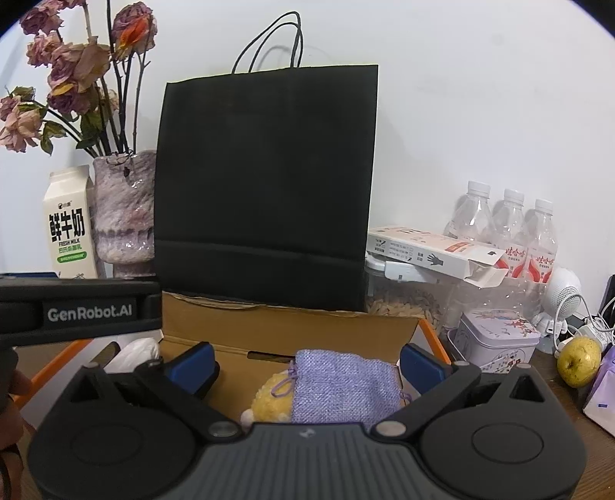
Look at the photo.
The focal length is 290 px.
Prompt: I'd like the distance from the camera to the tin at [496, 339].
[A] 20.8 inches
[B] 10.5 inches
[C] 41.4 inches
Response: [B] 10.5 inches

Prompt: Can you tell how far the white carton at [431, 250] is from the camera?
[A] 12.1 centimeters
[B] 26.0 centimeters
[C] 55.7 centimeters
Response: [B] 26.0 centimeters

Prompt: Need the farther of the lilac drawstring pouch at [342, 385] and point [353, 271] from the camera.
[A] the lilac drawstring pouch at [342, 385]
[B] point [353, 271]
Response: [B] point [353, 271]

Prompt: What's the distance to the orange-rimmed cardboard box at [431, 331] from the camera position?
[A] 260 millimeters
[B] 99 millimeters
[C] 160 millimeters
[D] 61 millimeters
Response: [A] 260 millimeters

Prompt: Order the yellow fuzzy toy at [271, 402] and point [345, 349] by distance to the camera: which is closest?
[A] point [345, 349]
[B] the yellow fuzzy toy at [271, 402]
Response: [B] the yellow fuzzy toy at [271, 402]

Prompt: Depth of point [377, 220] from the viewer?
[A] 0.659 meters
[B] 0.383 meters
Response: [B] 0.383 meters

